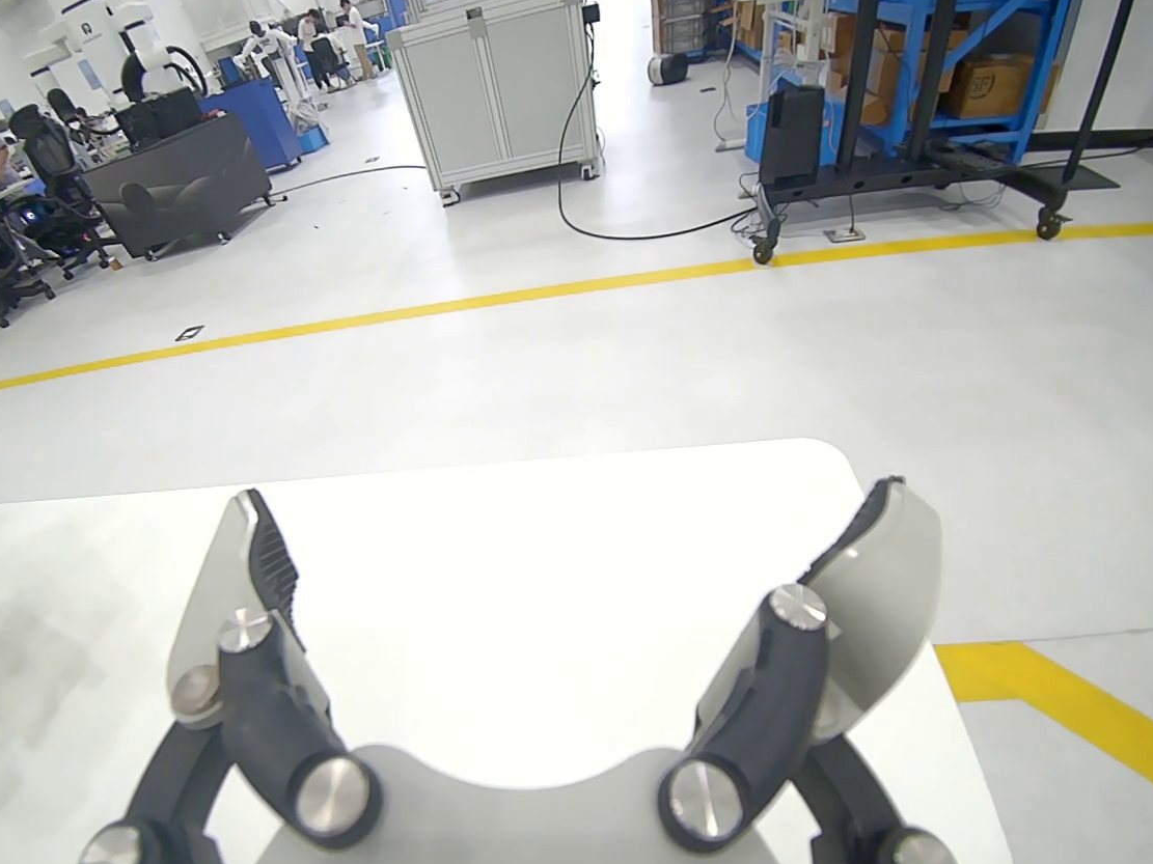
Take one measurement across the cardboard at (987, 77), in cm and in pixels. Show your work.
Physical span ~ 23.3 cm
Edge pixels: (987, 56), (987, 116)
Span in the image = 116 - 56 = 60 px
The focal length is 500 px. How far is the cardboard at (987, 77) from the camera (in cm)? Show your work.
Distance from the camera = focal length * physical span / span in the image = 500 * 23.3 / 60 = 194.2 cm
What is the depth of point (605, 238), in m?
2.226
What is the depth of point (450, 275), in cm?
225.3
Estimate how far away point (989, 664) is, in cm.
77.3
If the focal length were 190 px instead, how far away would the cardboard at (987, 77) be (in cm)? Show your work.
Distance from the camera = focal length * physical span / span in the image = 190 * 23.3 / 60 = 73.8 cm
